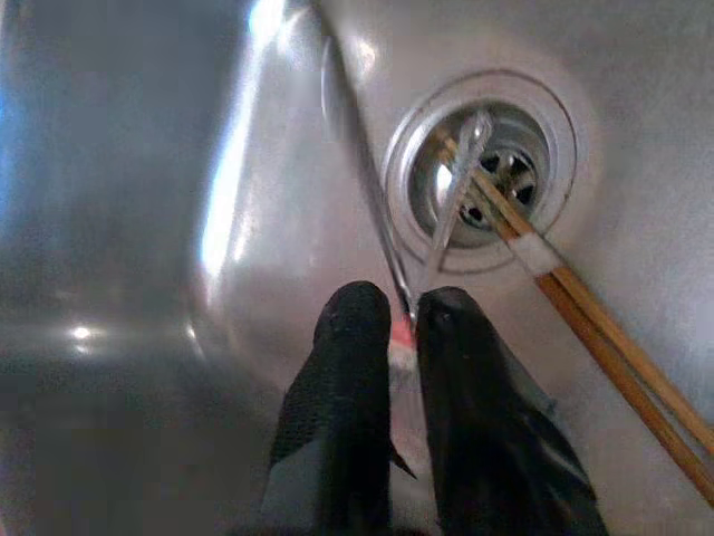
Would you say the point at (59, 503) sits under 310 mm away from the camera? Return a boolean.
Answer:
True
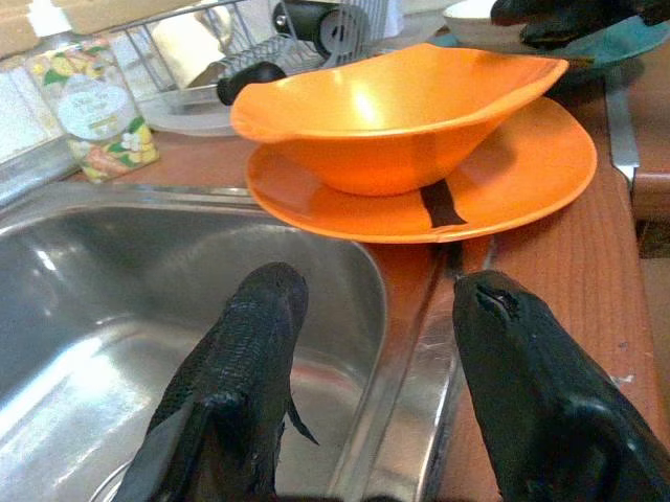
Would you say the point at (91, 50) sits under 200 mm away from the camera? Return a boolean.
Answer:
False
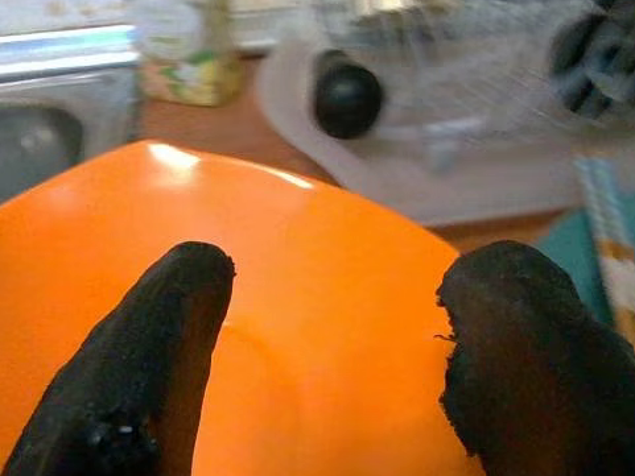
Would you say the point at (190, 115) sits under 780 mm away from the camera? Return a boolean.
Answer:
True
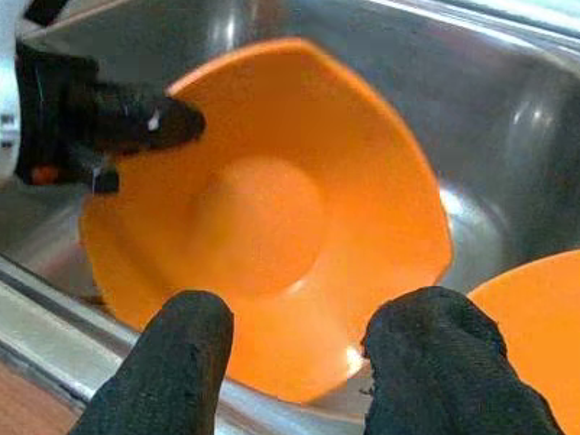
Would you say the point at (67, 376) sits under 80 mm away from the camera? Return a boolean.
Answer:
False
